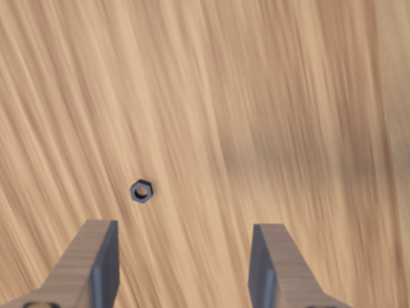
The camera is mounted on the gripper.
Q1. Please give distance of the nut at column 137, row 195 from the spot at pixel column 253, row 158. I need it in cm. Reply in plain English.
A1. Approximately 5.7 centimeters.

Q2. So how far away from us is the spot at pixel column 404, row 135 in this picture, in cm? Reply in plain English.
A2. It's 17.2 centimeters away.

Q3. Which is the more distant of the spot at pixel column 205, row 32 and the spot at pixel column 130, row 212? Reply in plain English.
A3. I think the spot at pixel column 130, row 212.

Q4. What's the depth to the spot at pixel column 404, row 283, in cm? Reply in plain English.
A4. Somewhere near 19.5 centimeters.

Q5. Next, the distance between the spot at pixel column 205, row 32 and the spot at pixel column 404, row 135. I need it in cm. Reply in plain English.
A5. About 10.0 centimeters apart.

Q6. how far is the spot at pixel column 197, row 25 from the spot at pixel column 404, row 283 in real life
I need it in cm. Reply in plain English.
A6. Best guess: 16.5 centimeters.

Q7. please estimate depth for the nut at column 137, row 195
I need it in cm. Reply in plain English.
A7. 18.0 centimeters from the camera.

